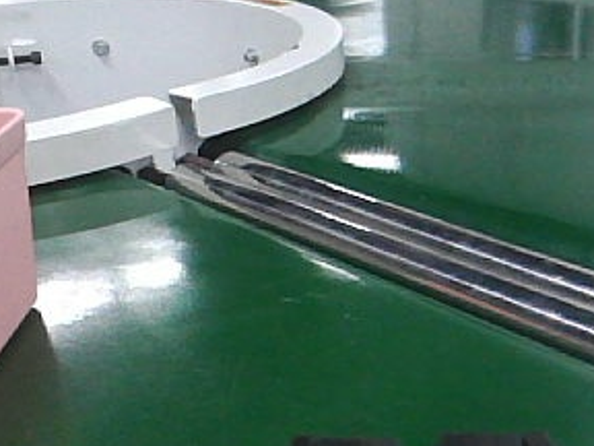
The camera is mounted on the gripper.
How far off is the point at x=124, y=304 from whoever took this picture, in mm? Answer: 544 millimeters
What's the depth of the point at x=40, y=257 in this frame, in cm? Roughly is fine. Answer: 61 centimeters
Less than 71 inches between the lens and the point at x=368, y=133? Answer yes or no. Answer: yes
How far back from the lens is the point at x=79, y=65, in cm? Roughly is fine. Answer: 120 centimeters
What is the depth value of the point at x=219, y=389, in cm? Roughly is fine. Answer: 46 centimeters
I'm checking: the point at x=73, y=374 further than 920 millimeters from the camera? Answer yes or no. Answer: no
